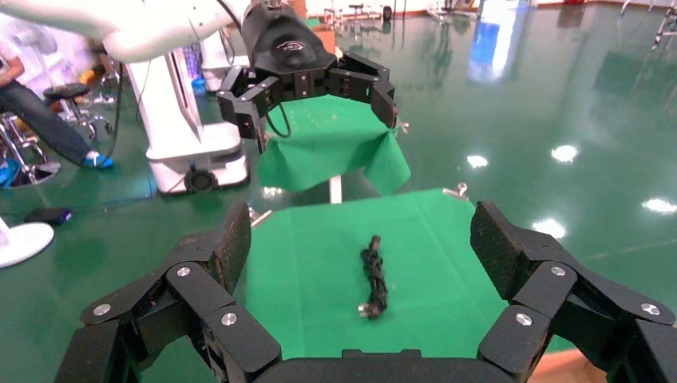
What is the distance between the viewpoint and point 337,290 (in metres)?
0.66

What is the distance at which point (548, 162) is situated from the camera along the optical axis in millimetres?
1973

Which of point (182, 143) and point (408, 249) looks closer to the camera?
point (408, 249)

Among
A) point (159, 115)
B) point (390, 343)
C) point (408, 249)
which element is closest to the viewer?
point (390, 343)

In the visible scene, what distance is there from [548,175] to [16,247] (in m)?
2.64

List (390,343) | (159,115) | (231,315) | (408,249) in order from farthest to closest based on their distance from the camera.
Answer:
1. (159,115)
2. (408,249)
3. (390,343)
4. (231,315)

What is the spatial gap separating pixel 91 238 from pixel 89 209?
279 millimetres

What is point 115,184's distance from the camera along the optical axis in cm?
205.1

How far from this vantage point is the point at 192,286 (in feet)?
0.30

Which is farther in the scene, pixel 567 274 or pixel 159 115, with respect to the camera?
pixel 159 115

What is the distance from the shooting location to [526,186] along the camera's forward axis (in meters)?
1.80

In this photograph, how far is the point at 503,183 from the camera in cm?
182.0

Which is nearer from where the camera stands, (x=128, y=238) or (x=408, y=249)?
(x=408, y=249)

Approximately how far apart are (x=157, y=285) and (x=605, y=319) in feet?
0.40

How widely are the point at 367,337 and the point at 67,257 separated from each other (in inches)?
63.78

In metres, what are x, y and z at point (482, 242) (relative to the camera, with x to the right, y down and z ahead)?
(0.057, 0.019, 0.140)

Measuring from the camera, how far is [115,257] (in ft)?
5.14

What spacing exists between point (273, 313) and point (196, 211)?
4.423 feet

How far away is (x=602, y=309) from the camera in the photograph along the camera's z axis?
3.65 inches

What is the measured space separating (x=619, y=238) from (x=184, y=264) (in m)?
1.88

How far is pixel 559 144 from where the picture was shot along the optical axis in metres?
2.12

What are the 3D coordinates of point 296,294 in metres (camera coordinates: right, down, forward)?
(-0.084, 0.187, 0.660)

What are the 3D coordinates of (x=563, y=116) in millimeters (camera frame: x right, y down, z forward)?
(1548, -547, 2404)
